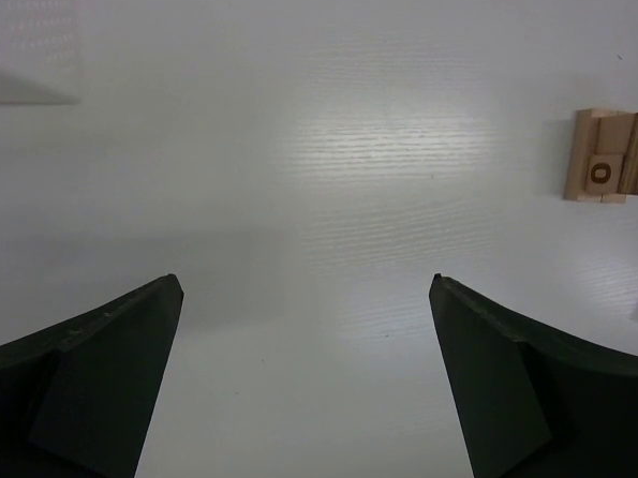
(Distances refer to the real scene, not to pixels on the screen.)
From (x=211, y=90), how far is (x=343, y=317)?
0.193 metres

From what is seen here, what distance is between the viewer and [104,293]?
0.958ft

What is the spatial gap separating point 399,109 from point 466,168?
2.87 inches

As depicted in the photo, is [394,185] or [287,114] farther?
[394,185]

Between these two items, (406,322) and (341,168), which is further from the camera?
(406,322)

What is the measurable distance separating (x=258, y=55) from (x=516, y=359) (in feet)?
0.858

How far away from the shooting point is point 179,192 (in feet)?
0.950

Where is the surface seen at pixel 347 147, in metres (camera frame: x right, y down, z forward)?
(0.021, -0.067, 0.308)

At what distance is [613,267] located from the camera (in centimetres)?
37.7

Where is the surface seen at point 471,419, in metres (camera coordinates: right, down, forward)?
(0.041, 0.049, 0.113)

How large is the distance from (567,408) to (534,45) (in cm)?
33.7

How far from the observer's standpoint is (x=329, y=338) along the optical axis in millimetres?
333

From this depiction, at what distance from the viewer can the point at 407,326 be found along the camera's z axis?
13.59 inches

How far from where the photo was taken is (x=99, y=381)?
97 millimetres

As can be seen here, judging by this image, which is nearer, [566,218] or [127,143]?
[127,143]

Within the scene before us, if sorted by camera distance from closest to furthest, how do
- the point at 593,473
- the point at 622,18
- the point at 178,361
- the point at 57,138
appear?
the point at 593,473 → the point at 57,138 → the point at 178,361 → the point at 622,18

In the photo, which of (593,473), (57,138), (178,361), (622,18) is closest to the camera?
(593,473)

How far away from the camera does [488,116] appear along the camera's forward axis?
1.069 feet

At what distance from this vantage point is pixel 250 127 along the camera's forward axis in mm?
291

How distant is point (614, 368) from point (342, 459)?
0.337m

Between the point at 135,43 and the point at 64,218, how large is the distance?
12.3 centimetres

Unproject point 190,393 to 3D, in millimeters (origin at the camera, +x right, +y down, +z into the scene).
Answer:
(-97, 117, 318)

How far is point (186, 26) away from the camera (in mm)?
271
